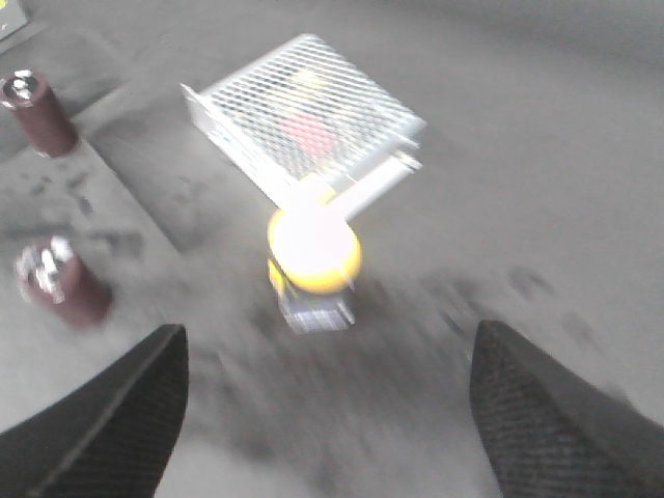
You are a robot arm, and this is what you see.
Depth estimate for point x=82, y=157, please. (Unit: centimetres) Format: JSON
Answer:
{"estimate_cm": 35.6}
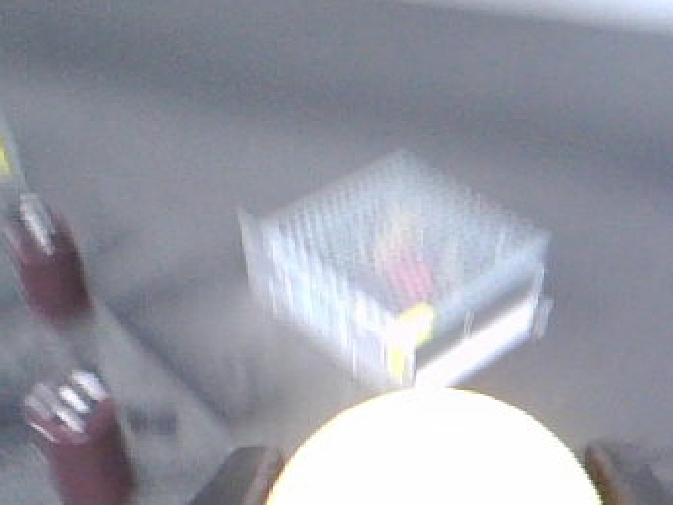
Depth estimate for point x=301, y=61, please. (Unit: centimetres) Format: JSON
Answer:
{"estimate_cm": 84.9}
